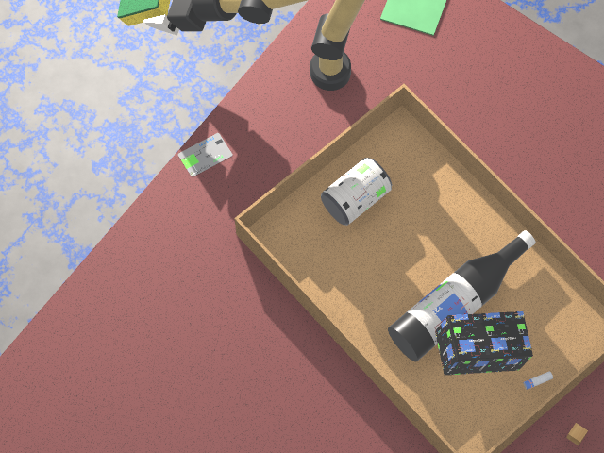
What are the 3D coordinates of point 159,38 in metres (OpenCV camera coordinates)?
(-0.343, -0.452, 4.272)

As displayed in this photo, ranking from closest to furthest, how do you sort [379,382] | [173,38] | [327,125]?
[379,382], [327,125], [173,38]

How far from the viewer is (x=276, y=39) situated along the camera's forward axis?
332.6 centimetres

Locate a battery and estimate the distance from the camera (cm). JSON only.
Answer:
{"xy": [538, 380], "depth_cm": 304.5}

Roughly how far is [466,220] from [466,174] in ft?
0.298

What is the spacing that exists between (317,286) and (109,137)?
118.7 centimetres

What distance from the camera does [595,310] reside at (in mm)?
3109

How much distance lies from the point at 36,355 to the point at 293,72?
0.708m

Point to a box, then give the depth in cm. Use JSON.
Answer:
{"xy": [483, 343], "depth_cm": 296.0}

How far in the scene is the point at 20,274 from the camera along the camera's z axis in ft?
13.249

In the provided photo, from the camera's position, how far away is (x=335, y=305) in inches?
122.69

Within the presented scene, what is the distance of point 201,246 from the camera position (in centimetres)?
316.5

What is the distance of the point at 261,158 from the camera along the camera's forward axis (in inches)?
127.21

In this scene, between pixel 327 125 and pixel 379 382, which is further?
pixel 327 125

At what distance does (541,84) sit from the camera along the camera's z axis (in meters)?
3.285

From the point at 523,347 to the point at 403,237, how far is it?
1.067ft

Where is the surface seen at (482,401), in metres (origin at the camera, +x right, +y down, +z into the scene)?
(0.309, 0.300, 3.046)

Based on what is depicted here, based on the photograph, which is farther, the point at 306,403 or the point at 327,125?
the point at 327,125

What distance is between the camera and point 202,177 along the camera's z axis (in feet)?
10.554
